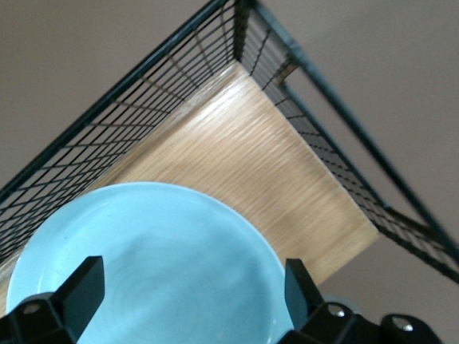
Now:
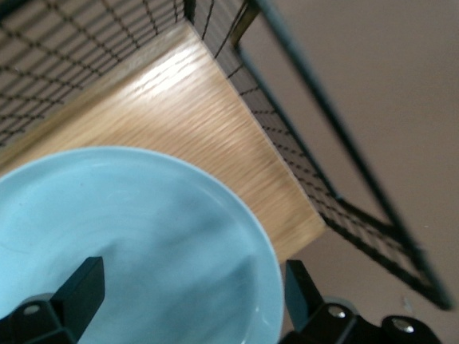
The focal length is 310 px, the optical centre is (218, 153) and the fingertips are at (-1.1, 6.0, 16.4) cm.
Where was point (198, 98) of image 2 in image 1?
[250, 125]
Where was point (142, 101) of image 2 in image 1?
[203, 133]
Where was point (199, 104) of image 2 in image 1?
[251, 131]
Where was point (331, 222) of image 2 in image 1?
[383, 228]
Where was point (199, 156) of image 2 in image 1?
[256, 176]
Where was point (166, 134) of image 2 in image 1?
[226, 158]
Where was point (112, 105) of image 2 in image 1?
[179, 138]
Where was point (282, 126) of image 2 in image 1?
[327, 146]
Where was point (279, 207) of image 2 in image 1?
[332, 217]
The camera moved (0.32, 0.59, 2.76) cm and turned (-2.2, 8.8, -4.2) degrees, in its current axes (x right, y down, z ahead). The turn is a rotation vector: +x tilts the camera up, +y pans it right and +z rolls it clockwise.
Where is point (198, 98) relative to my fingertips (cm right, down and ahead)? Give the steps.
In image 1: (250, 125)
Lens distortion: small
Without the rotation = (250, 125) rotated by (2.2, -8.8, 4.2) degrees = (205, 114)
Parallax in y = 114 − 98 = 16 px
Pixels from centre = 114 − 153 = -39 px
Depth = (focal length × move down − pixels from centre × move ahead) / parallax = (310 × 0.59 − (-39) × 2.76) / 16 = (182.9 − (-107.64)) / 16 = 290.54 / 16 = 18.2 cm
Right of the camera = (x − centre x) × depth / focal length = (198 − 218) × 18.2 / 310 = -1.2 cm
Down from the camera = (y − centre y) × depth / focal length = (98 − 153) × 18.2 / 310 = -3.2 cm
Offset = (right, down, depth) − fingertips = (-1.2, -3.2, 18.2) − (-1.1, 6.0, 16.4) = (-0.1, -9.2, 1.8) cm
If I closed now, would that point be between the fingertips? no
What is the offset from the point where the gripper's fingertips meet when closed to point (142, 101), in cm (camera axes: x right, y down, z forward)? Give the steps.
In image 1: (203, 133)
Lens distortion: small
Without the rotation = (203, 133) rotated by (2.2, -8.8, 4.2) degrees = (156, 118)
Parallax in y = 118 − 101 = 17 px
Pixels from centre = 118 − 153 = -35 px
Depth = (focal length × move down − pixels from centre × move ahead) / parallax = (310 × 0.59 − (-35) × 2.76) / 17 = (182.9 − (-96.6)) / 17 = 279.5 / 17 = 16.4 cm
Right of the camera = (x − centre x) × depth / focal length = (142 − 218) × 16.4 / 310 = -4.0 cm
Down from the camera = (y − centre y) × depth / focal length = (101 − 153) × 16.4 / 310 = -2.8 cm
Offset = (right, down, depth) − fingertips = (-4.0, -2.8, 16.4) − (-1.1, 6.0, 16.4) = (-2.9, -8.8, 0.0) cm
If I closed now, would that point be between the fingertips? no
